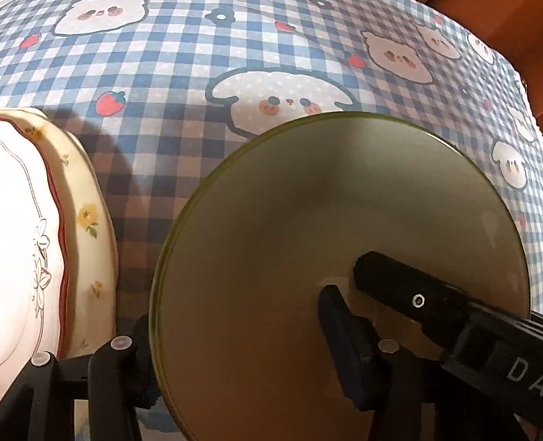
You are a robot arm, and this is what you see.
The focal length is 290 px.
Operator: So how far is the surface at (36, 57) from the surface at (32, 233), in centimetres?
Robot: 20 centimetres
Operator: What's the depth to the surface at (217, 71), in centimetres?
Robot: 20 centimetres
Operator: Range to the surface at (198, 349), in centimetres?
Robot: 8 centimetres
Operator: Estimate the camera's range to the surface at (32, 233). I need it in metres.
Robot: 0.10 metres
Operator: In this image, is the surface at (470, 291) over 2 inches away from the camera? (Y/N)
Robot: Y
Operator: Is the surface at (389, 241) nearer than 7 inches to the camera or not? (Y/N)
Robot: Y
